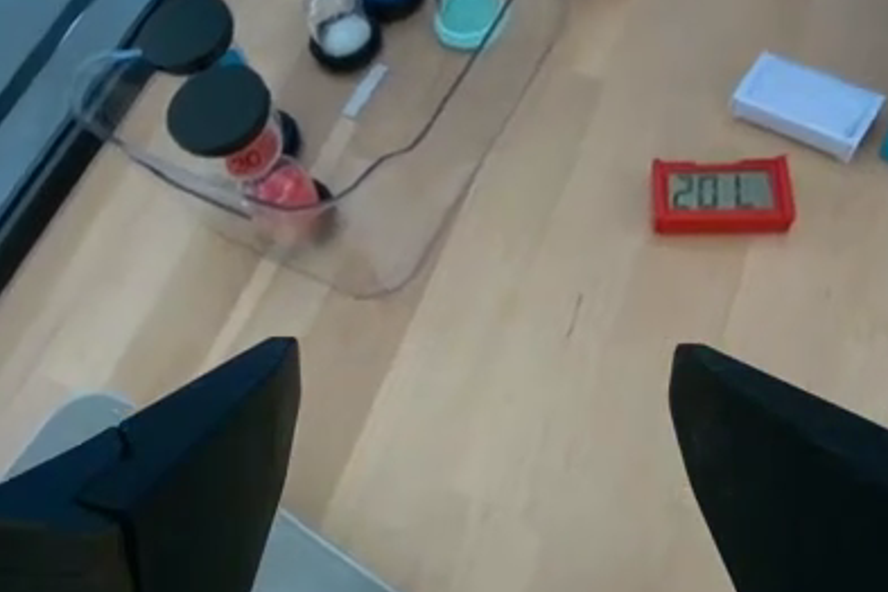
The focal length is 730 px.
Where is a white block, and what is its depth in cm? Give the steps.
Position in the image: (801, 102)
Endpoints: (745, 79), (866, 129)
Size in pixels = √((866 − 745)² + (129 − 79)²) = 131 px
Actual size ≈ 6.1 cm
Depth = focal length × actual size / size in pixels = 730 × 6.1 / 131 = 34.0 cm
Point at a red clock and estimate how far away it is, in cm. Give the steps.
Position in the image: (715, 199)
Endpoints: (654, 198), (792, 193)
Size in pixels = √((792 − 654)² + (198 − 193)²) = 138 px
Actual size ≈ 6.2 cm
Depth = focal length × actual size / size in pixels = 730 × 6.2 / 138 = 32.8 cm
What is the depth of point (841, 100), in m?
0.355
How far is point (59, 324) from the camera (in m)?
0.407
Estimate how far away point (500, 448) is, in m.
0.325
